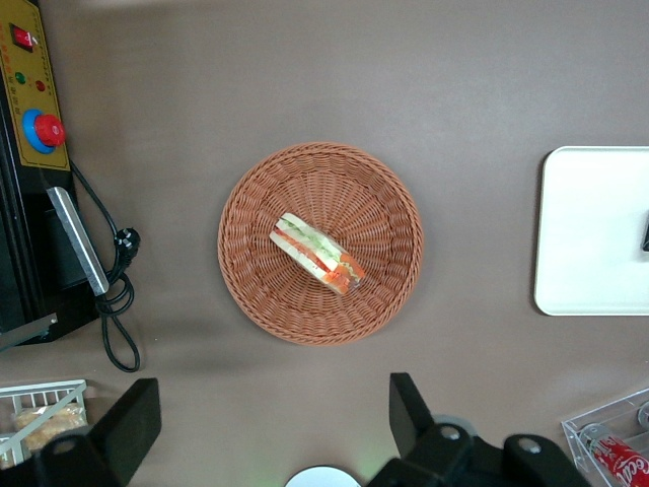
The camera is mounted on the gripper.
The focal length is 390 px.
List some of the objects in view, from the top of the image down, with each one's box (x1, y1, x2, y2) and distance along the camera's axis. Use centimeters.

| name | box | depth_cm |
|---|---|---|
| black yellow control box | [0, 0, 96, 349] | 50.0 |
| brown wicker basket | [218, 142, 423, 345] | 59.4 |
| white tray | [535, 147, 649, 316] | 61.3 |
| wrapped sandwich | [270, 213, 365, 294] | 49.9 |
| white plastic basket | [0, 379, 87, 465] | 64.2 |
| clear plastic bin | [562, 389, 649, 487] | 65.6 |
| packaged bread | [14, 403, 87, 453] | 61.0 |
| red soda bottle | [579, 423, 649, 487] | 57.4 |

